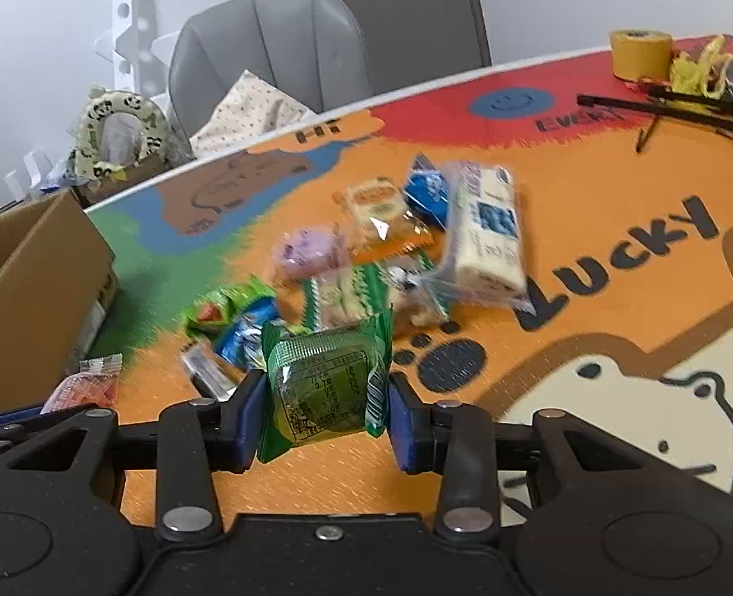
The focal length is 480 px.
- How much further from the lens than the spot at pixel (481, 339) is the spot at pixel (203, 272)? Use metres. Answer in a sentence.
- The distance from the camera to the spot at pixel (203, 272) exceeds that to the spot at pixel (481, 339) by 0.117 m.
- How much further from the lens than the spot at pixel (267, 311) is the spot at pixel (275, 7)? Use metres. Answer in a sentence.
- The distance from the camera to the spot at pixel (275, 7) exceeds that to the spot at pixel (267, 311) by 0.692 m.
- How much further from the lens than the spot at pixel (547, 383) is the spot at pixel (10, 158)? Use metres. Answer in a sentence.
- The distance from the camera to the spot at pixel (10, 158) exceeds that to the spot at pixel (547, 383) by 1.525 m.
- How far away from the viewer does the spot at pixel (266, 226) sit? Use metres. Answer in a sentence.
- The depth of the spot at pixel (266, 226) is 0.395 m.
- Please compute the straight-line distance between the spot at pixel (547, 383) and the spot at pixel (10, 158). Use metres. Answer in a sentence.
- Taking depth into account, the spot at pixel (547, 383) and the spot at pixel (10, 158) are 2.439 m apart.
